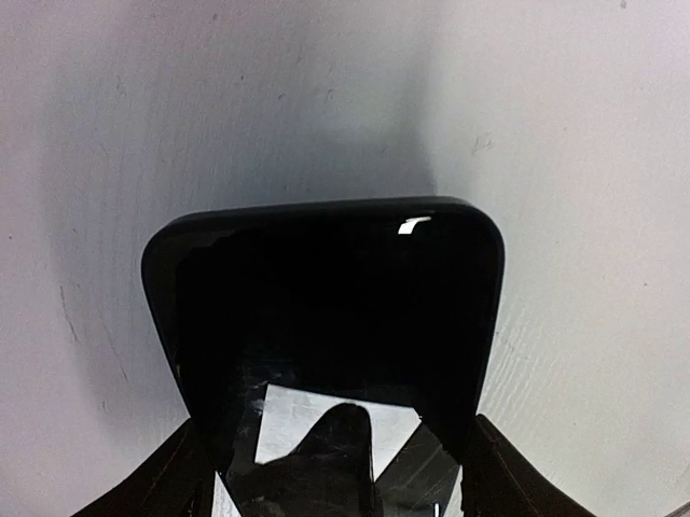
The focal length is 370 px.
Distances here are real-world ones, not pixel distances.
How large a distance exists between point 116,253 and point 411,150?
7.9 cm

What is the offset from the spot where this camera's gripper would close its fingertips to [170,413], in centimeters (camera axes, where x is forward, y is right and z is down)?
(0.5, -5.0, -0.3)

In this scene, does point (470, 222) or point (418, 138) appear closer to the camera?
point (470, 222)

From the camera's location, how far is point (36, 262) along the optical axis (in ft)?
0.267

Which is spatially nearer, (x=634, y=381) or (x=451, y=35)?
(x=451, y=35)

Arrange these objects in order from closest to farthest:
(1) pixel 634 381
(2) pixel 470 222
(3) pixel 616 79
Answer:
(2) pixel 470 222, (3) pixel 616 79, (1) pixel 634 381

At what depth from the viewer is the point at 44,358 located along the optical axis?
8.9 centimetres

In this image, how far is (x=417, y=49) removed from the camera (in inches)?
3.09

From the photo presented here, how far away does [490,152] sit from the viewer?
87mm

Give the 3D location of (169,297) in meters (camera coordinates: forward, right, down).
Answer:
(0.069, -0.034, 0.009)

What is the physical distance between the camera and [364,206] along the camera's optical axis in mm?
65

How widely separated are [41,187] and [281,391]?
0.083 metres

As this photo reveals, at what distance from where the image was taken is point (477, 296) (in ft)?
0.225

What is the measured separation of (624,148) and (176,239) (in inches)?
5.20

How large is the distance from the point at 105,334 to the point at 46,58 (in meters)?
0.079

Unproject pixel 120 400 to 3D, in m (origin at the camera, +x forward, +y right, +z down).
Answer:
(0.095, -0.067, 0.046)

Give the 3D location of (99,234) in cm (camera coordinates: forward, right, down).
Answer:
(8.2, -6.1, -0.5)

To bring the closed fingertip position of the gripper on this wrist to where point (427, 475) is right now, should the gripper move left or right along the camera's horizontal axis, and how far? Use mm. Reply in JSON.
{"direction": "right", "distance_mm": 26}

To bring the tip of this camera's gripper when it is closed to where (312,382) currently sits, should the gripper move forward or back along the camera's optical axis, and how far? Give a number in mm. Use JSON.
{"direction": "back", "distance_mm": 18}

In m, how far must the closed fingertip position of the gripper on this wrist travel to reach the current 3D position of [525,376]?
0.068

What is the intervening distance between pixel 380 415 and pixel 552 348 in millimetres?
71

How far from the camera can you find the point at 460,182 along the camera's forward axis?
0.089 meters

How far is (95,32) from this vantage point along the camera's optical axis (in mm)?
68

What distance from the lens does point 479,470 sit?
75 millimetres

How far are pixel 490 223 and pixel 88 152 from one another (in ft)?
0.310

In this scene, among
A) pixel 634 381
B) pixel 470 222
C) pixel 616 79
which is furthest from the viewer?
pixel 634 381
